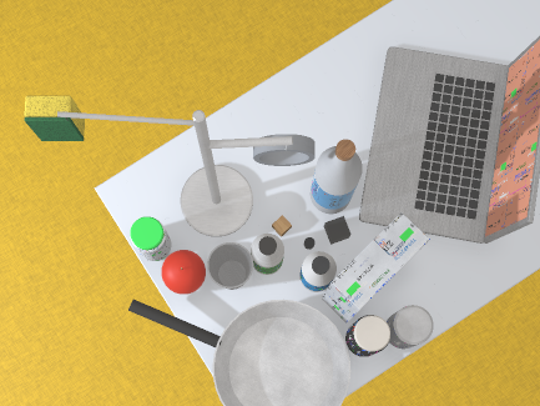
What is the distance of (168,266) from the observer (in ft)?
5.166

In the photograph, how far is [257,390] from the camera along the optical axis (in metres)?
1.592

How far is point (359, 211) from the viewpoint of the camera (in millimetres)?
1665

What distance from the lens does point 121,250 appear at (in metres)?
2.279

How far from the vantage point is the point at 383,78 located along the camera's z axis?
171.4cm

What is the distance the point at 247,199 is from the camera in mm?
1657

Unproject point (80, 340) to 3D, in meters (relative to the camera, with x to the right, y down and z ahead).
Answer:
(-0.475, 0.344, 2.228)

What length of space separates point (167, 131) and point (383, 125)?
0.812 meters

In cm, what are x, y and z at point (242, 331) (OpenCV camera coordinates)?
(-4.9, 23.1, 161.0)

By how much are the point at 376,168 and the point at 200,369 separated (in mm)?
809

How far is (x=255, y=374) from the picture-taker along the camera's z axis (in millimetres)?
1598

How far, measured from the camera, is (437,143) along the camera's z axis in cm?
168.5

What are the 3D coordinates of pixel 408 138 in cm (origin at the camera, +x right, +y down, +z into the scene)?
(25.6, -12.0, 168.8)

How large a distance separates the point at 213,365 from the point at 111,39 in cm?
115.6

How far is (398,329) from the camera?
4.925 feet
